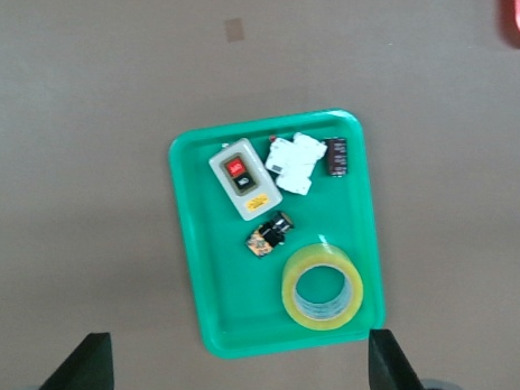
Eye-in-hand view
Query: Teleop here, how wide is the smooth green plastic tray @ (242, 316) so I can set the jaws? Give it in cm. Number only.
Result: 26
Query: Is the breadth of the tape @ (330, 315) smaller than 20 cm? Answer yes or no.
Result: Yes
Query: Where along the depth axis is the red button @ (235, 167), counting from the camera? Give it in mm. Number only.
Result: 563
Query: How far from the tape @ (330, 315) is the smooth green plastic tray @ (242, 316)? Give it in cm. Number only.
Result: 13
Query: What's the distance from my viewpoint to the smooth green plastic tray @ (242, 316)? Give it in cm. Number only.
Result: 64
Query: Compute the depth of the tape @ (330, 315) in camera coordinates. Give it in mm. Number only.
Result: 604
